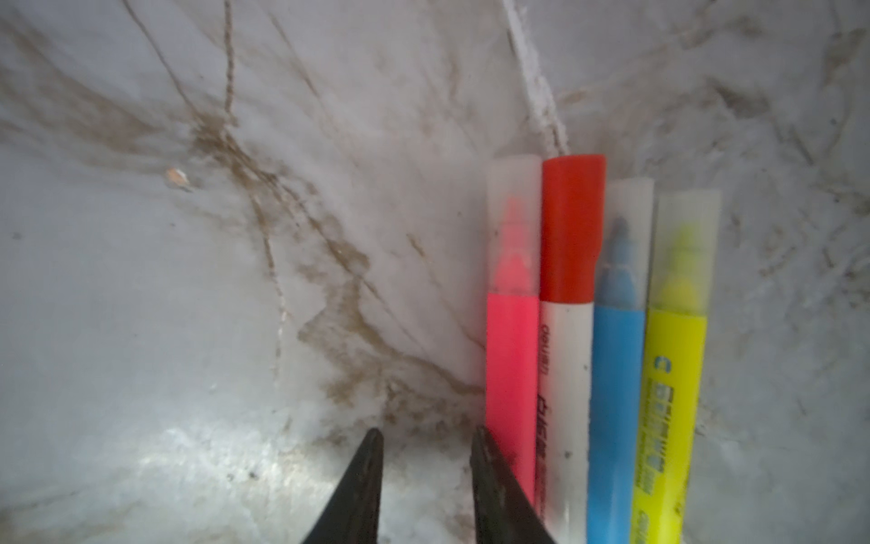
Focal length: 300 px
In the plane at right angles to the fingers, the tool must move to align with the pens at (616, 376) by 5.7 centimeters right and 1.9 centimeters up.
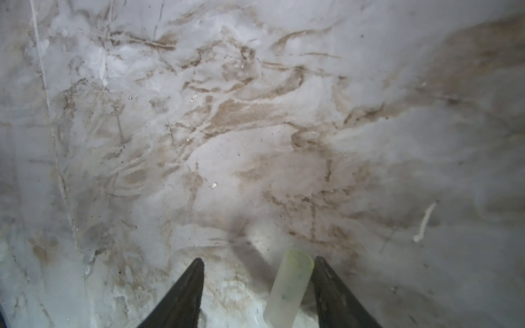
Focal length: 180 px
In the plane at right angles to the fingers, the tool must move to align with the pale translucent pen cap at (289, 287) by 1.6 centimeters right and 1.2 centimeters down.
